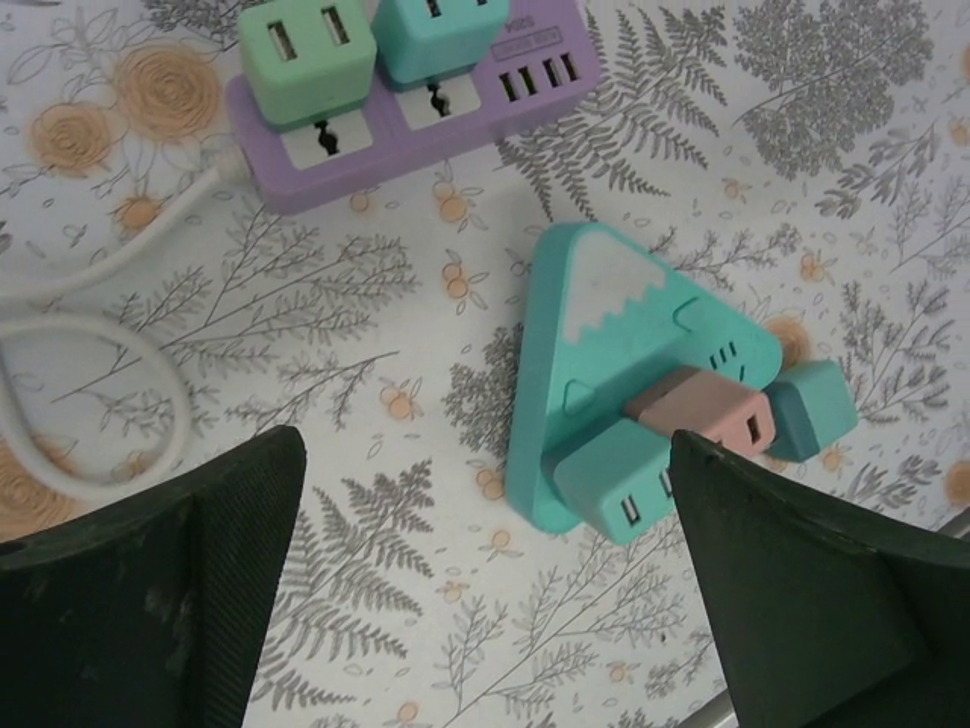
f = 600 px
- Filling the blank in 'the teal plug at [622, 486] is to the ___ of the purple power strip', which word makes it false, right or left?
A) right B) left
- B)
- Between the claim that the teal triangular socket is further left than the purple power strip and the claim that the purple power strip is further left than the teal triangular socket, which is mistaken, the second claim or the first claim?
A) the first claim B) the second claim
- A)
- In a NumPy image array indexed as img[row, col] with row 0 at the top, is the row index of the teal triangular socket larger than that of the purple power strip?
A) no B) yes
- B)
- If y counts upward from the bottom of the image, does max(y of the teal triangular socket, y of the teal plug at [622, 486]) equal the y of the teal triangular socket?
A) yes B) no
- A)
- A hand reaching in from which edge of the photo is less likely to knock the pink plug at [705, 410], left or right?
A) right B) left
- B)
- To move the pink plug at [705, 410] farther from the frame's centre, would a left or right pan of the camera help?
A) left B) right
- A)
